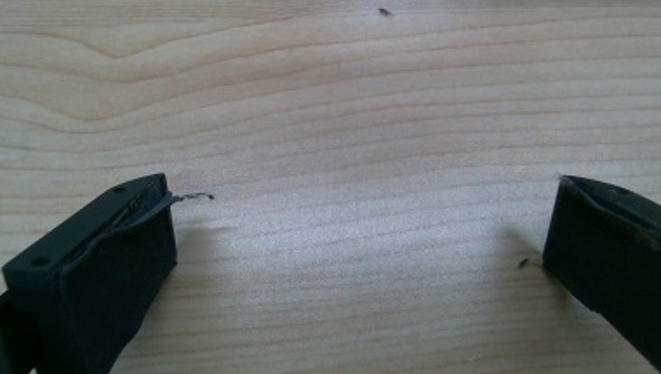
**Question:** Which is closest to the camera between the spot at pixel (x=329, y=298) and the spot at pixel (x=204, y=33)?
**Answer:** the spot at pixel (x=329, y=298)

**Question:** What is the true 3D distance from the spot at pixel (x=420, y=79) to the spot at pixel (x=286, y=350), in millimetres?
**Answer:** about 103 mm

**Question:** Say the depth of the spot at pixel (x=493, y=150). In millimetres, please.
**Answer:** about 131 mm

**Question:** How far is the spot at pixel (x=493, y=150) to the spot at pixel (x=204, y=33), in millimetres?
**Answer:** about 115 mm

